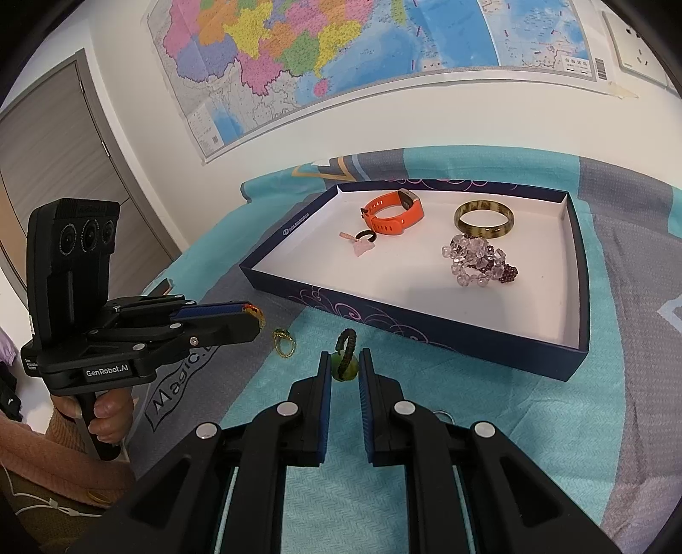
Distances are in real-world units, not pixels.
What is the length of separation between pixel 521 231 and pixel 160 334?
0.285 metres

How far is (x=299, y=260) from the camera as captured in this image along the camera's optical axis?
0.927 feet

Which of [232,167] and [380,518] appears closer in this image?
[380,518]

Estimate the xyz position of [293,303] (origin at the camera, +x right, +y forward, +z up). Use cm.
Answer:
(-4.5, 23.6, -0.8)

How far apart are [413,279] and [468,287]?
0.148 ft

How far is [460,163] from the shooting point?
29.3cm

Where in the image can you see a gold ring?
(284,343)

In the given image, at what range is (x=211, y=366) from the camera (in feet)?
0.690

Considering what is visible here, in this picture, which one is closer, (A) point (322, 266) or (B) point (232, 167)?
(A) point (322, 266)

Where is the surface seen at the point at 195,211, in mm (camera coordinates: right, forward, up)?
(-618, 929, 350)

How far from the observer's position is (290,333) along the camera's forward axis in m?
0.210

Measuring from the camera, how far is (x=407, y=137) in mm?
330

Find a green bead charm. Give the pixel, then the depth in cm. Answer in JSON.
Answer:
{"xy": [345, 367], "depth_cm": 12.5}

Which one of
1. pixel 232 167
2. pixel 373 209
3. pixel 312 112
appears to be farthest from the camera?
pixel 232 167

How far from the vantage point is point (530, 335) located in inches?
5.19

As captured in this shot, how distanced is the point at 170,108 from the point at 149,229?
2.601 feet

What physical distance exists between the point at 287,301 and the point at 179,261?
0.351m

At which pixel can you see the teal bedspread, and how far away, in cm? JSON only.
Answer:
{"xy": [490, 409], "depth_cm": 11.4}

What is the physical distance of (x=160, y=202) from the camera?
1096 mm

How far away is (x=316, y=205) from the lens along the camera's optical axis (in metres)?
0.327
